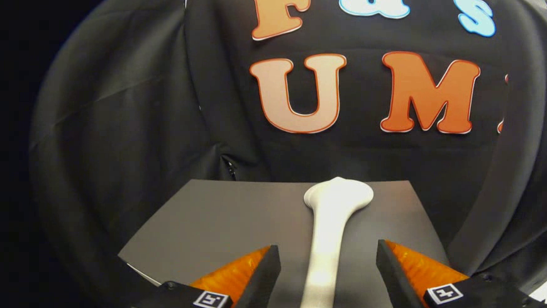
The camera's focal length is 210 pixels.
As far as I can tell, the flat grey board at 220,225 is 348 millimetres from the camera.
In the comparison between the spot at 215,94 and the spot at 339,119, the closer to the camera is the spot at 339,119.
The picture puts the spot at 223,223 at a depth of 353 millimetres.
